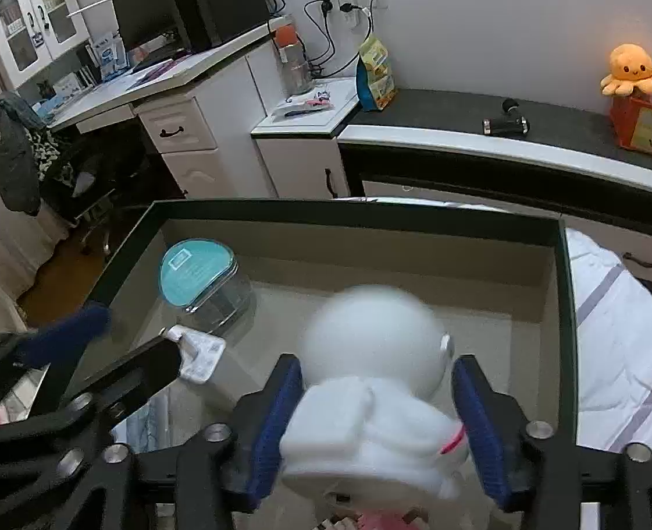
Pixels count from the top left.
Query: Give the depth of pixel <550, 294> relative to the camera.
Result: 155 mm
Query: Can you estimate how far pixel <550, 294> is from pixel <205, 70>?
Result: 1054 mm
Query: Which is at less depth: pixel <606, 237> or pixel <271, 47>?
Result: pixel <606, 237>
